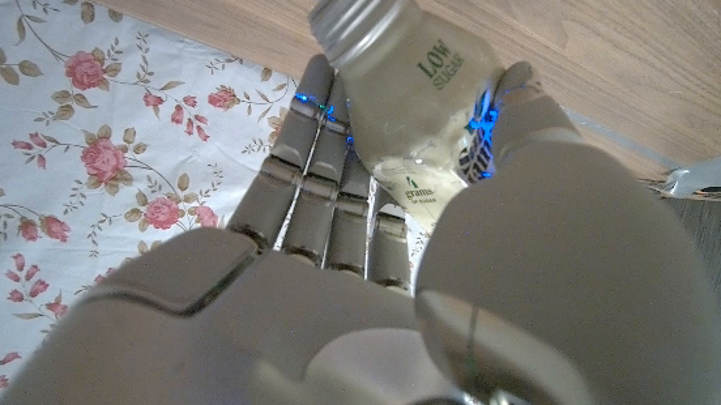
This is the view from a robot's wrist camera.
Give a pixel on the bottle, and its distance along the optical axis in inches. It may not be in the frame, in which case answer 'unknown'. column 404, row 84, 3.9 in
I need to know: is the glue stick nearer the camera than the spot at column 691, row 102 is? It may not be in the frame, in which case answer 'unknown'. unknown
